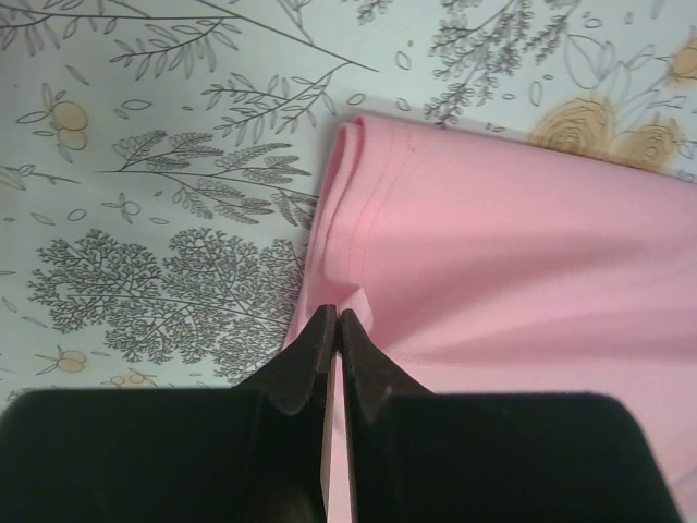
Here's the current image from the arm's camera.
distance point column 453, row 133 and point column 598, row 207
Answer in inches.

3.4 in

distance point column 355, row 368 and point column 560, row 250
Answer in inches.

6.3 in

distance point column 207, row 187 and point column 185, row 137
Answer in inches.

0.8 in

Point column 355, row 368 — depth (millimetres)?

90 mm

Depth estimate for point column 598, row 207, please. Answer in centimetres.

19.8 cm

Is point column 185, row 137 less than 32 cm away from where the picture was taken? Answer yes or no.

yes

